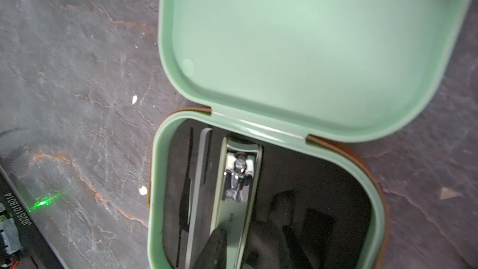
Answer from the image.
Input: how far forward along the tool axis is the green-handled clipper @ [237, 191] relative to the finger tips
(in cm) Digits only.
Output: 0.8
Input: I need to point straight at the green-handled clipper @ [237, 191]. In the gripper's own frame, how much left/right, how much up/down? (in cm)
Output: left by 0.8, up by 2.3
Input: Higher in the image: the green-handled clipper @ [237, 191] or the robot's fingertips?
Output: The green-handled clipper @ [237, 191].
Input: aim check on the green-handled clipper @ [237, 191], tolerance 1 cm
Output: No.
